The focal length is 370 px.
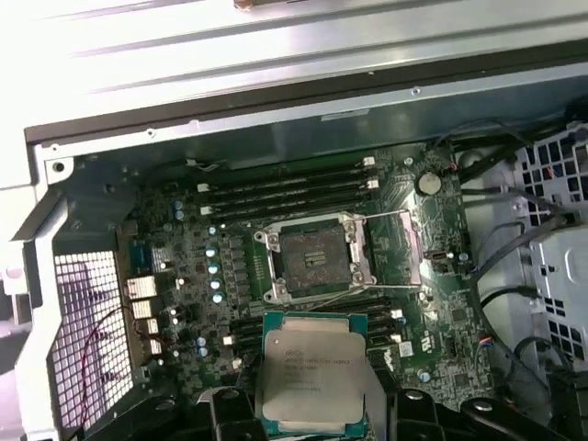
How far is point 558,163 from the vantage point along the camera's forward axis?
295 millimetres

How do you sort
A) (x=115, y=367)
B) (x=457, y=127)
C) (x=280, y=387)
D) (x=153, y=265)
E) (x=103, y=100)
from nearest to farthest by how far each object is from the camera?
(x=280, y=387)
(x=115, y=367)
(x=457, y=127)
(x=153, y=265)
(x=103, y=100)

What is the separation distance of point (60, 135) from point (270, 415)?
0.17 metres

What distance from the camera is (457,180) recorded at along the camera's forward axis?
0.34 m

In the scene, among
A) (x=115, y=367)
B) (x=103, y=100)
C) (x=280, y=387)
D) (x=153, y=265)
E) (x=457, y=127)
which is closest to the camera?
(x=280, y=387)

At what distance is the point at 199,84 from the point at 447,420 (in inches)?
13.61

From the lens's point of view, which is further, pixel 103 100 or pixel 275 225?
pixel 103 100

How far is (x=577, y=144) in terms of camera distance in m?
0.27

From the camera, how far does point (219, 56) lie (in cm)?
35.8

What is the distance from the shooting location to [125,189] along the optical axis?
0.27 meters

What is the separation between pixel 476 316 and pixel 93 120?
0.34 m

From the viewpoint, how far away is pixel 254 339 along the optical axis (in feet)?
1.06

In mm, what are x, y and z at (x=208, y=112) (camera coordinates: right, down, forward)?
(-42, -56, 184)

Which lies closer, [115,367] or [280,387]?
[280,387]

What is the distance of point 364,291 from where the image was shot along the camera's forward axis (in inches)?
13.03

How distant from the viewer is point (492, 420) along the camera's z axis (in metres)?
0.10

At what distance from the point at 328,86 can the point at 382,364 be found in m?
0.13

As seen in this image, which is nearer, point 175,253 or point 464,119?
point 464,119

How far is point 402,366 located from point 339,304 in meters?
0.08

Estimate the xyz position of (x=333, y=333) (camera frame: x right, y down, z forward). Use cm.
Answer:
(1.7, 4.6, 15.4)

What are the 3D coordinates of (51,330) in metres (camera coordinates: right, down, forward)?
(-0.128, 0.056, 0.192)

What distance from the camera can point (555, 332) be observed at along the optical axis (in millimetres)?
329

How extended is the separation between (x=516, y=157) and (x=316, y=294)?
23.0cm
